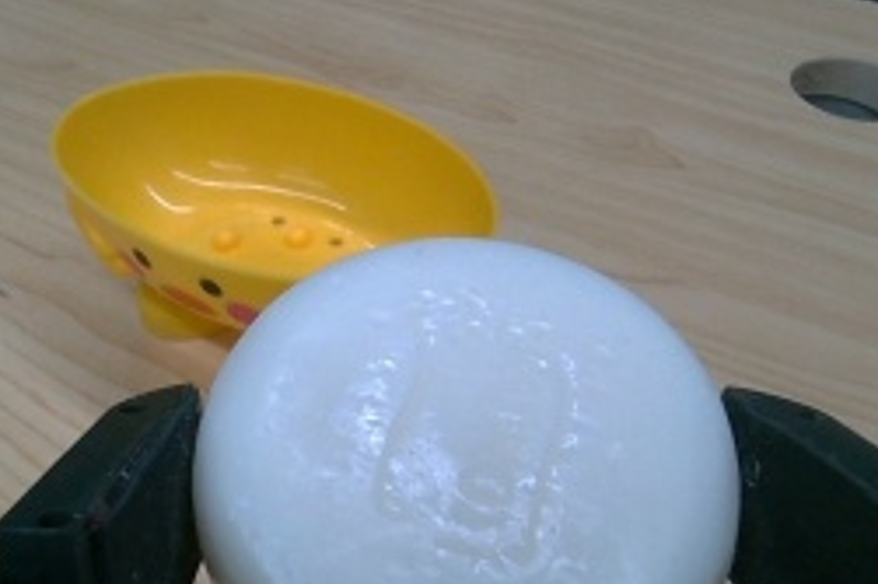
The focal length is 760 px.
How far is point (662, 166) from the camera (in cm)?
28.4
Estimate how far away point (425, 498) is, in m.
0.076
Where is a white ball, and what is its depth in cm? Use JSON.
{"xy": [470, 487], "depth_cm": 7.6}
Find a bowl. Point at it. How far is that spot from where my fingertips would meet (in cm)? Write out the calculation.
Where the fingertips would meet: pixel (454, 453), depth: about 11.2 cm
Bowl: pixel (243, 173), depth: about 23.5 cm
Ahead = object depth - fingertip depth = 23.5 - 11.2 = 12.3 cm
Right of the fingertips: about -5.5 cm
Down from the fingertips: about -7.9 cm
Total distance = sqrt(ahead^2 + right^2 + down^2) = sqrt(12.3^2 + (-5.5)^2 + (-7.9)^2) = 15.6 cm
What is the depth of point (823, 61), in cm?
33.0
